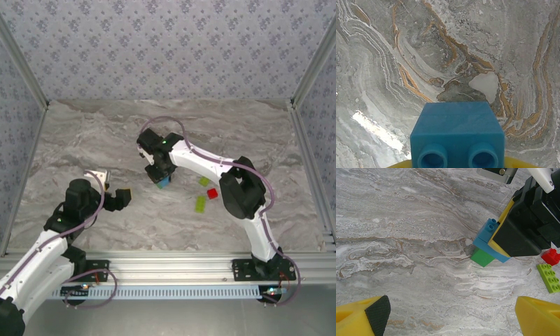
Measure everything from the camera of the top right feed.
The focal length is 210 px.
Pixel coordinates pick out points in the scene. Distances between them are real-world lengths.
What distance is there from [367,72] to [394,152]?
61 millimetres

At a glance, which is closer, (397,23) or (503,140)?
(503,140)

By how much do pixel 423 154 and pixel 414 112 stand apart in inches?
3.29

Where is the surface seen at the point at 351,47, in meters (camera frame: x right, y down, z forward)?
(-0.064, -0.024, 0.143)

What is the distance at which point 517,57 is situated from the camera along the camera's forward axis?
5.54 inches

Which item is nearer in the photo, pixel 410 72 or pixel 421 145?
pixel 421 145

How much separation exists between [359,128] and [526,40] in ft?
0.43

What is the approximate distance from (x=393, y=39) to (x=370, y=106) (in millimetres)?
49

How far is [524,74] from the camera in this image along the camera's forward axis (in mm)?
143

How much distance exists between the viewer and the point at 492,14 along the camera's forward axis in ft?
0.45

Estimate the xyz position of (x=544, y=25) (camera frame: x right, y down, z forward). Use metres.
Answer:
(0.063, -0.038, 0.136)

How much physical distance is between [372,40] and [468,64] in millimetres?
64

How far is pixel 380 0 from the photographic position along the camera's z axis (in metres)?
0.14

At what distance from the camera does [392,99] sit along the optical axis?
0.15 metres

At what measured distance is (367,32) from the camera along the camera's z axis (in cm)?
14.1

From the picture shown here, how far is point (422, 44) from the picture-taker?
141 mm

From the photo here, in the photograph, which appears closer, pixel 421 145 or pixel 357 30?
pixel 421 145

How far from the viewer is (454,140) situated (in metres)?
0.07

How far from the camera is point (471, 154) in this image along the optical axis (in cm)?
6.8

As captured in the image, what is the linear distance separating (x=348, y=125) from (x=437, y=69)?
7.6 cm

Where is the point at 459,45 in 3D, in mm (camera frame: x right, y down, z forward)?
(8, -25, 141)
